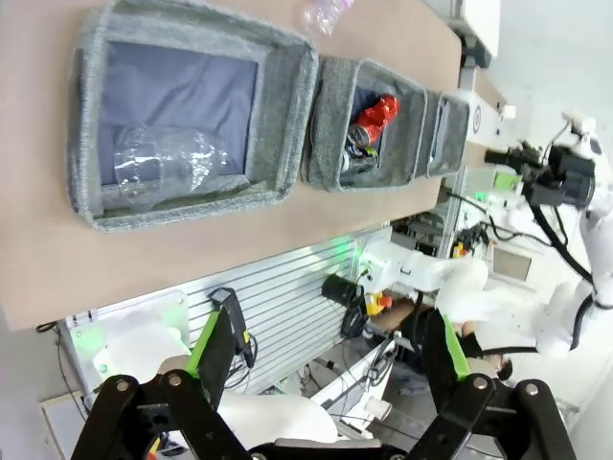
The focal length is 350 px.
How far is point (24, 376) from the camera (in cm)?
105.7
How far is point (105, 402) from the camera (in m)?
0.085
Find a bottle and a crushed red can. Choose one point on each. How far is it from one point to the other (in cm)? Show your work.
Bottle: pixel (322, 14), depth ~ 44.3 cm
Crushed red can: pixel (365, 131), depth ~ 60.1 cm
Offset in the image plane ~ 16.1 cm
Depth offset = 60.1 - 44.3 = 15.8 cm
Total distance = sqrt(offset in the image plane**2 + depth offset**2) = sqrt(16.1**2 + 15.8**2) = 22.6 cm
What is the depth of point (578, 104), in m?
2.493
